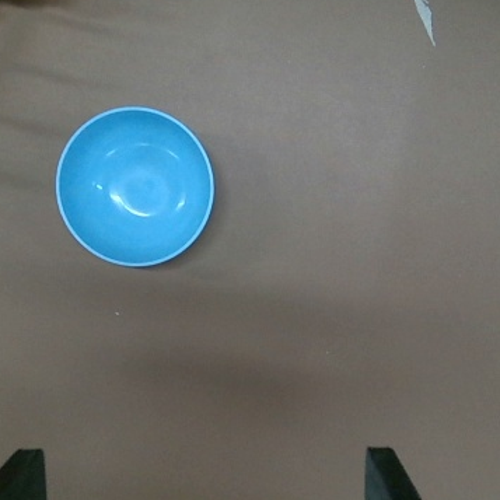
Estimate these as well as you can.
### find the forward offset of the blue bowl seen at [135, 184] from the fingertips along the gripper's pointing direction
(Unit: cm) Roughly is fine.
35 cm

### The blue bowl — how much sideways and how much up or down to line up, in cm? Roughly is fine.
9 cm to the left, then 10 cm up

